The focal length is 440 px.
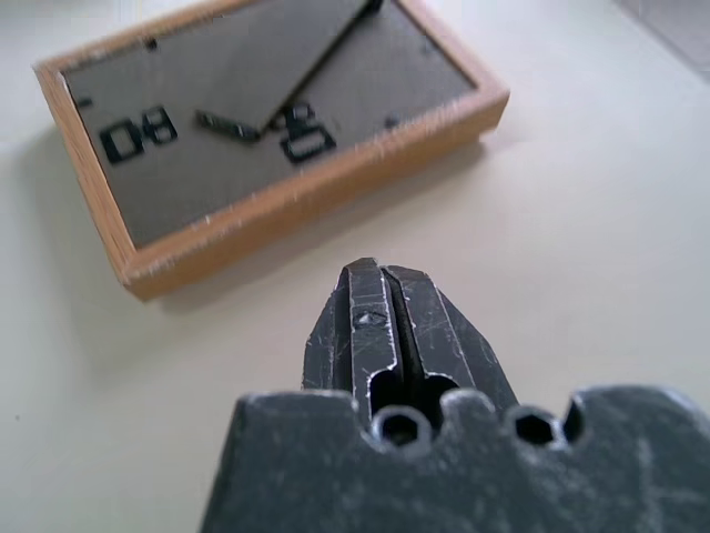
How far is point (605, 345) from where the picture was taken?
0.495ft

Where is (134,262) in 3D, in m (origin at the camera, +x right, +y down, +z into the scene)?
(-0.073, -0.001, 0.149)

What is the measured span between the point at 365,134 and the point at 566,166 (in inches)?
3.47

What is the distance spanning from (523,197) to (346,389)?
145 mm

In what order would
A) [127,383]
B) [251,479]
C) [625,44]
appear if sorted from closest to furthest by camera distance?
[251,479], [127,383], [625,44]

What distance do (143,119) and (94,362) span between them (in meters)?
0.10

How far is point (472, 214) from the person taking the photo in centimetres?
17.5

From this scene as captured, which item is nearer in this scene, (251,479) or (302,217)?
(251,479)

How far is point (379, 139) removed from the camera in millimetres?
171

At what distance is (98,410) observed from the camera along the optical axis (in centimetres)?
14.5

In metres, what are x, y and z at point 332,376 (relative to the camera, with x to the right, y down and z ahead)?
(-0.002, 0.016, 0.065)

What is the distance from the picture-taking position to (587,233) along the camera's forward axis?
171 millimetres

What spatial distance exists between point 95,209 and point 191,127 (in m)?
0.05

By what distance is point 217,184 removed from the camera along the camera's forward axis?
0.16 metres

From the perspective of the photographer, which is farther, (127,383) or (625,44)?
(625,44)

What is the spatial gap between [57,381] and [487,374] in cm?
14.9

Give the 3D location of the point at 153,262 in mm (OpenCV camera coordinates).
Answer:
(-67, -1, 149)

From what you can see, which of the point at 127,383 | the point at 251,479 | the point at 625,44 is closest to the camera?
the point at 251,479

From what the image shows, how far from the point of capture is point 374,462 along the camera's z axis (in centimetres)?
4.7

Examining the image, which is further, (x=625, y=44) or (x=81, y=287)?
(x=625, y=44)

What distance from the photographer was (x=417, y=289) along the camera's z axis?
0.266 feet

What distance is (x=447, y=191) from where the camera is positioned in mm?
180

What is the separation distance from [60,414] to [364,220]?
0.13m
